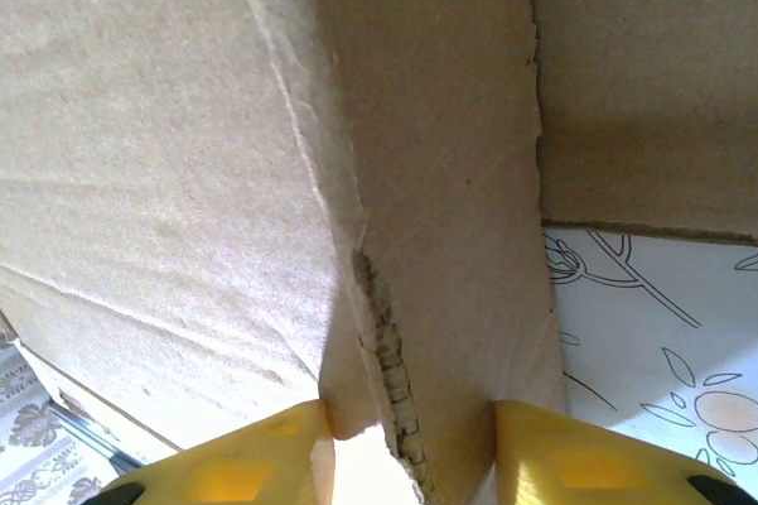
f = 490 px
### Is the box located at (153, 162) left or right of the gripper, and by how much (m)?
Close to 0.058 m to the left.

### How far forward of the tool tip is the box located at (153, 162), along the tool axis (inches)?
Looks like 1.5 in.

